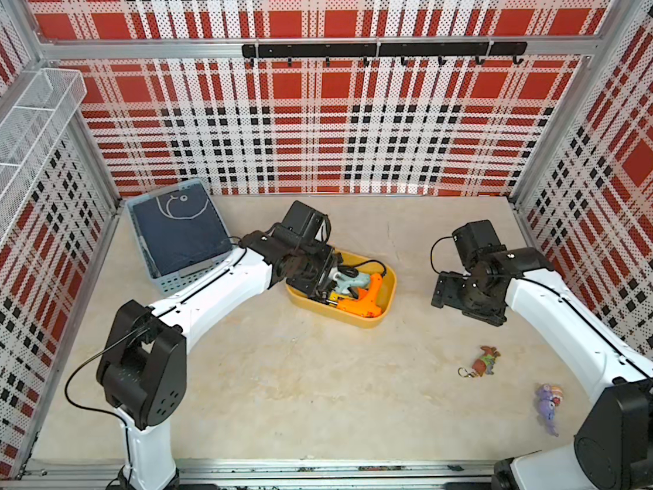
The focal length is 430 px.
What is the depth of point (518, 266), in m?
0.588
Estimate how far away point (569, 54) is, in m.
0.960
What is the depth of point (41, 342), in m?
0.942
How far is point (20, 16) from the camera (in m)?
0.843
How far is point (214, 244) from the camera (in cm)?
105.2
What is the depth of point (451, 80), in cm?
100.5
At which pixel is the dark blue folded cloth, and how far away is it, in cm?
(178, 229), 108.2 cm
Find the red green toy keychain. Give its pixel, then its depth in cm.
(484, 365), 90.4 cm
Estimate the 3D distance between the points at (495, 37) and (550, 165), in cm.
41.1
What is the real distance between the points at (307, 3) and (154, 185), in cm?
67.1
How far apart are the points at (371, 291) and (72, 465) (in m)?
0.688
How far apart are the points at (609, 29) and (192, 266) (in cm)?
101.1
